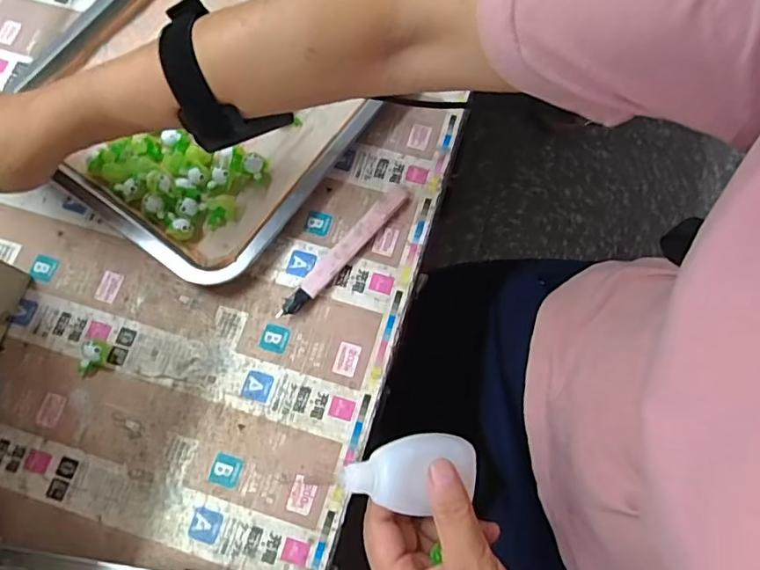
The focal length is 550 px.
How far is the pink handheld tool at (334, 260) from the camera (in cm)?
41.9
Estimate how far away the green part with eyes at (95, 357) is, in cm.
39.6
